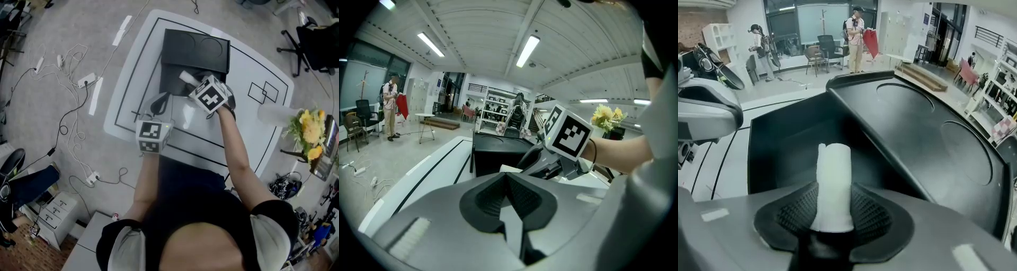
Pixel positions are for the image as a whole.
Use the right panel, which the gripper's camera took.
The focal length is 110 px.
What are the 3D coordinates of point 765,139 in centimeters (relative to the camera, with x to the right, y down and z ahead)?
(-11.3, 0.6, 12.6)

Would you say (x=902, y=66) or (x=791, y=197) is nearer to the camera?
(x=791, y=197)

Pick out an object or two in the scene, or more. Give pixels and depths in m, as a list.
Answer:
- person (856, 38): 1.676 m

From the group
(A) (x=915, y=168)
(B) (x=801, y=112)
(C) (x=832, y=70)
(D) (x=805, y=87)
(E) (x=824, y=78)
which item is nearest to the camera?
(A) (x=915, y=168)

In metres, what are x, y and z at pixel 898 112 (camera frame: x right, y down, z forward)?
(0.055, -0.025, 0.111)

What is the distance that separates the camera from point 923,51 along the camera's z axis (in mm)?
3264

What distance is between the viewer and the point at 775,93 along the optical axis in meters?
2.062

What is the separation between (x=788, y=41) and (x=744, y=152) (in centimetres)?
417.7

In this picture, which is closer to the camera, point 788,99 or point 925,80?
point 788,99

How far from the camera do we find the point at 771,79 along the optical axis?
8.289ft

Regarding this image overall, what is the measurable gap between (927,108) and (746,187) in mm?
262

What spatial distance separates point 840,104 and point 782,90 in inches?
106.81

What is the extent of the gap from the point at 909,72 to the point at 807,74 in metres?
3.102

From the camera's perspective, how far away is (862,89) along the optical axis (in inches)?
5.46

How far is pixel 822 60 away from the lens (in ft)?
8.342

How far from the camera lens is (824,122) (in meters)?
0.173

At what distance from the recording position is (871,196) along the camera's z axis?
81mm

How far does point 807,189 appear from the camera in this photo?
0.081 m
